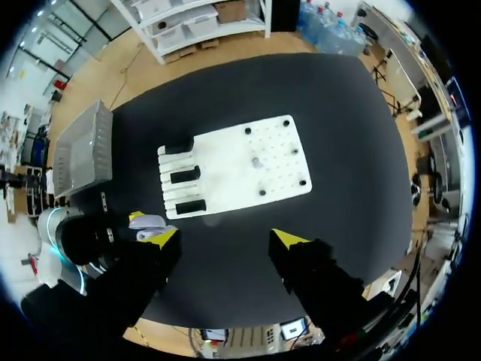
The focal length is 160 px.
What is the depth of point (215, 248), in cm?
29.7
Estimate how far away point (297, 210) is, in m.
0.284
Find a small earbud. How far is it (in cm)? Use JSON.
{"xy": [255, 159], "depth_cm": 26.8}
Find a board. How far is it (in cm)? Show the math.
Location: (278, 181)
Edges: (224, 129), (240, 208)
Apparent size = √((240 − 224)² + (208 − 129)²) = 81 px
True size ≈ 15.8 cm
Depth = focal length × true size / apparent size = 160 × 15.8 / 81 = 31.2 cm
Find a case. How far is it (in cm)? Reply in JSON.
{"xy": [148, 221], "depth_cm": 15.1}
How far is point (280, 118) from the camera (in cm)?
29.8
